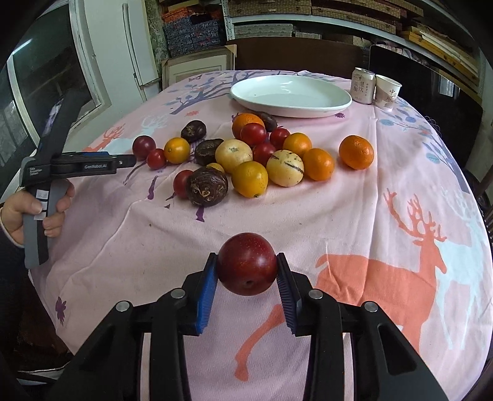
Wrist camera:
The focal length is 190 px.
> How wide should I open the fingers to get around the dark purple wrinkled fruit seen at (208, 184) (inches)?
1.6 in.
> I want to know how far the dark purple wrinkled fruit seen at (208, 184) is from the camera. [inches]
6.9 in.
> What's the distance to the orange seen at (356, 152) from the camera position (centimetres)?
18.9 cm.
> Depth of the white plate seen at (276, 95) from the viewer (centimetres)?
36.8 cm.
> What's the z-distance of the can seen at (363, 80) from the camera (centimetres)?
30.7 cm.
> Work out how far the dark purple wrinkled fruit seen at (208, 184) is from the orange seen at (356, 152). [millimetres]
171 mm.
